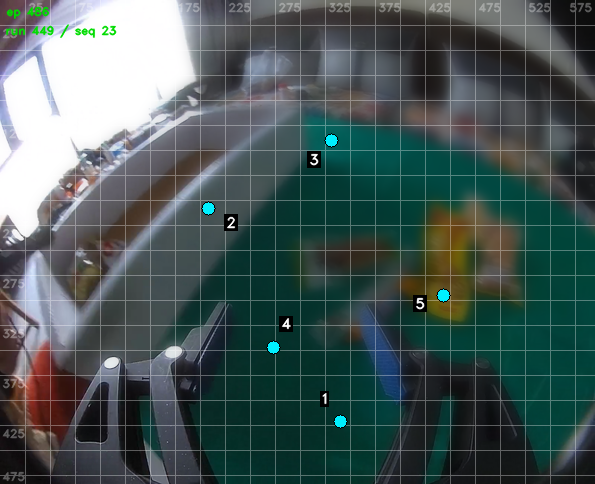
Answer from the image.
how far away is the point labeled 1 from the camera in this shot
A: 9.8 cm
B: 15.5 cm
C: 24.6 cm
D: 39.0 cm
B
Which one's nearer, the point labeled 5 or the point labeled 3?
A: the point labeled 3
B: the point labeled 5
B
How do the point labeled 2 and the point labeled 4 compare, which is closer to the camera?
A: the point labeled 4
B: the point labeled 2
A
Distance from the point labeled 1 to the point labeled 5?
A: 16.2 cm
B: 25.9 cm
A
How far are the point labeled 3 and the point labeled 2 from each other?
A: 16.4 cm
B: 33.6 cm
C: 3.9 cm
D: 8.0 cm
B
